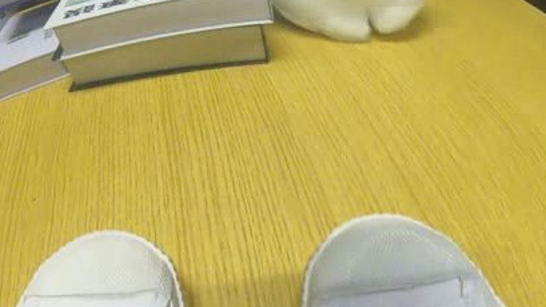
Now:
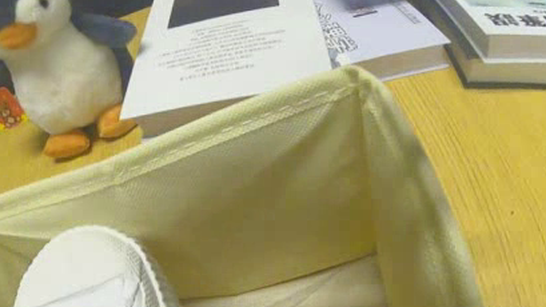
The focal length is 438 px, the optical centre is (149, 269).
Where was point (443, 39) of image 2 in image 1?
[55, 47]
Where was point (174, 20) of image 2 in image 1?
out of view
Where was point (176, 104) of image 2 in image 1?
out of view
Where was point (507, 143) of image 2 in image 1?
[74, 134]
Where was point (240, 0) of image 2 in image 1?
out of view
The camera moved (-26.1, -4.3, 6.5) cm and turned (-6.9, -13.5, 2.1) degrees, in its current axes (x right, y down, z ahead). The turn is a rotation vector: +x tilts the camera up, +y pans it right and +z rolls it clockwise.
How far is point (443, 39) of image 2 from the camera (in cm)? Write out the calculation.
Match in image 1: (55, 47)
Lens distortion: too large to triangulate
Estimated depth: about 25.5 cm
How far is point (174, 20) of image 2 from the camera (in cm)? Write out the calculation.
Match in image 1: out of view, so can't triangulate
Estimated depth: about 36.5 cm
